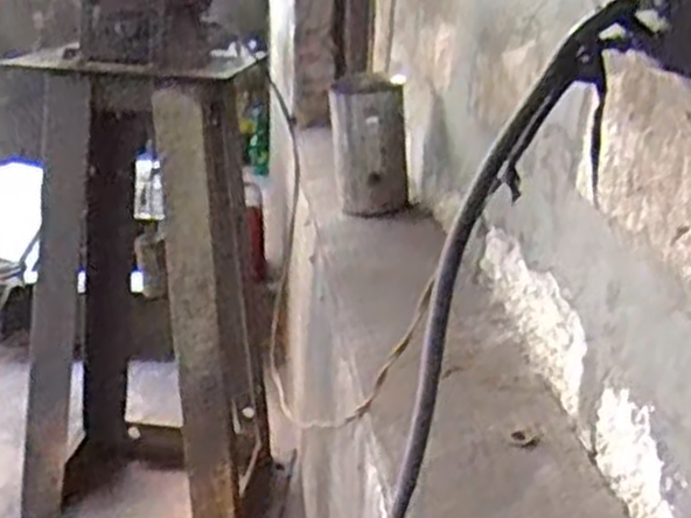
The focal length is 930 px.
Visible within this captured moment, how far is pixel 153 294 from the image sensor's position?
4.906 feet

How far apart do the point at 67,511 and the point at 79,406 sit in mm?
218

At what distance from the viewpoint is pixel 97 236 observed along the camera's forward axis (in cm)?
163.0

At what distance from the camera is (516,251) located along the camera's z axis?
3.420 ft

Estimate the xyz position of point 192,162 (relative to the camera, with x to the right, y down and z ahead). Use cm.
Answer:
(-21.4, -13.4, 128.9)

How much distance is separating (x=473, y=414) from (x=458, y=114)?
571mm

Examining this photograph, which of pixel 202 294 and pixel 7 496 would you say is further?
pixel 7 496

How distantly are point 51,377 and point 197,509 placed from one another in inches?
11.62

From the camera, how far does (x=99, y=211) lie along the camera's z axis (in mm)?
1594

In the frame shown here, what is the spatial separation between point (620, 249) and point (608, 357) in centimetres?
9.3

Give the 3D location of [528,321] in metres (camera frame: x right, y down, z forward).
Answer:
(0.195, 0.067, 0.991)

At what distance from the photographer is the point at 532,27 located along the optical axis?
993mm

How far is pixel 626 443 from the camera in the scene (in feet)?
2.428

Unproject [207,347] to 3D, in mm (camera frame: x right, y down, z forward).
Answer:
(-203, 129, 1357)

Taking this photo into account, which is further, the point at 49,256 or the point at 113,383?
the point at 113,383

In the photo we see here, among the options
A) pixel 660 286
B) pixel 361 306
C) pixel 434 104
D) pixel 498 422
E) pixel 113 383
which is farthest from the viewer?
pixel 113 383

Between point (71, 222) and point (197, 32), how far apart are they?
0.328m

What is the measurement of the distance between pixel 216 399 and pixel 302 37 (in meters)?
1.017

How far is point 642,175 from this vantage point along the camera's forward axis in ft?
2.383

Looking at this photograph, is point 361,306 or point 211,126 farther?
point 211,126

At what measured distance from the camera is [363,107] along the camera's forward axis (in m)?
1.426

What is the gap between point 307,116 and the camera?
215.0 cm

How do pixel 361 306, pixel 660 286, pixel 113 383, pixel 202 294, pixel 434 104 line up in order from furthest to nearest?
1. pixel 113 383
2. pixel 434 104
3. pixel 202 294
4. pixel 361 306
5. pixel 660 286
